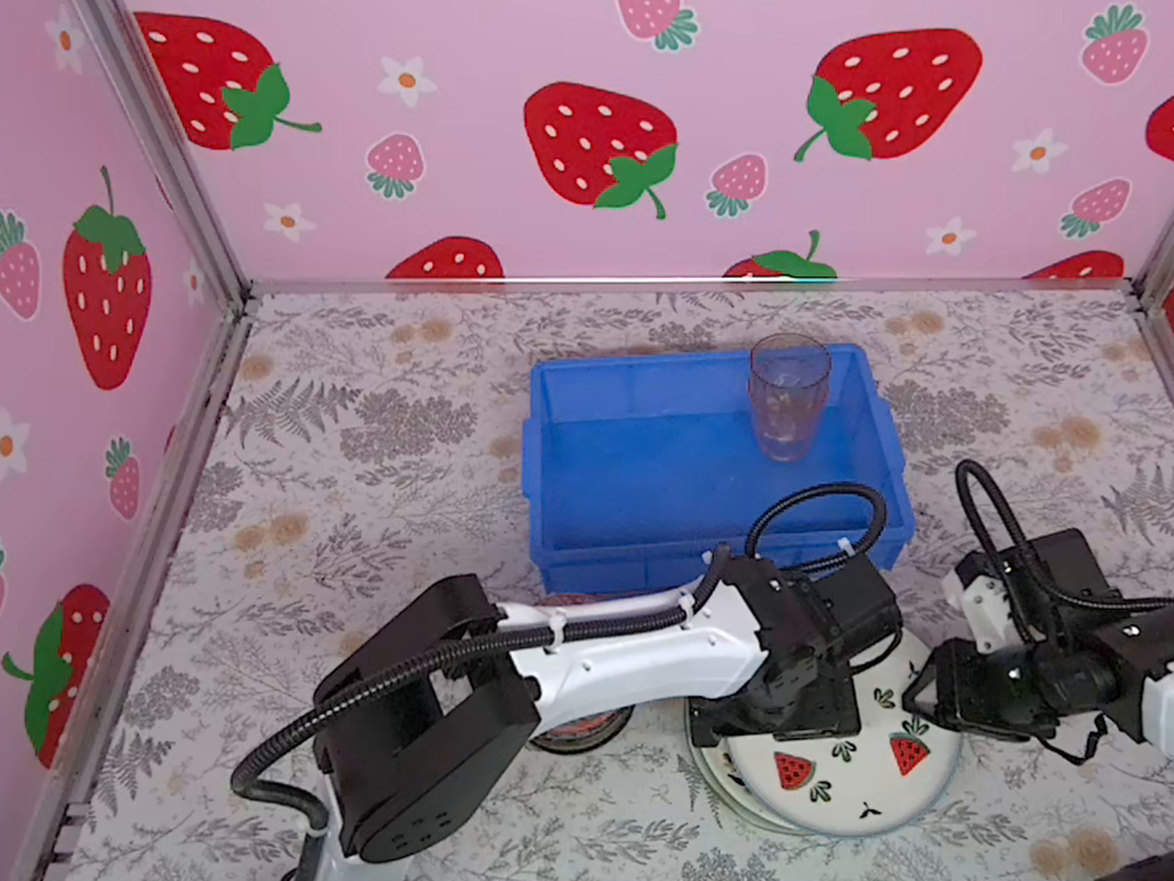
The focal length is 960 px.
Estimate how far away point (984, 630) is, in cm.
79.2
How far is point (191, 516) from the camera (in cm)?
103.6
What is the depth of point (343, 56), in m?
1.037
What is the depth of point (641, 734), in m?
0.882
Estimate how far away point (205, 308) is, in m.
1.230
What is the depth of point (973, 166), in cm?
114.1
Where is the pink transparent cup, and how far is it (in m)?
(789, 372), 1.048 m
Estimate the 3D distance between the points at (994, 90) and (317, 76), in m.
0.746
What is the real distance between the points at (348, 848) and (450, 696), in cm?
41.1
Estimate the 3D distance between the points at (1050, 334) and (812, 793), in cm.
66.7
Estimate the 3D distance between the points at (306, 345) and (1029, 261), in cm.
92.6
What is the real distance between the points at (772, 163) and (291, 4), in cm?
54.9
